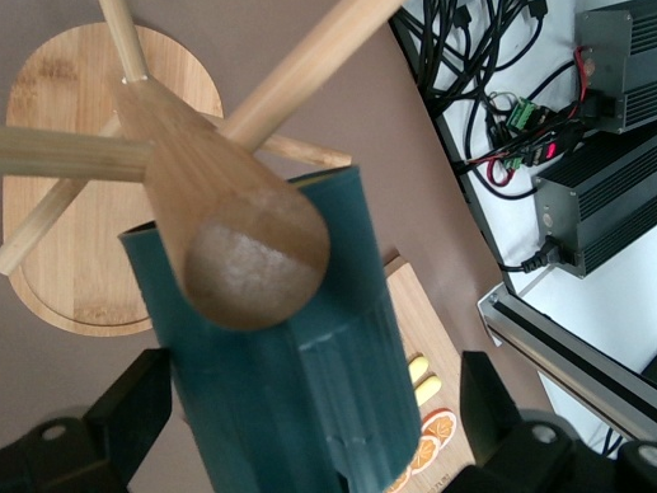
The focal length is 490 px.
The gripper tips — how far from the cup at (304, 391) in cm? Answer: 5.1cm
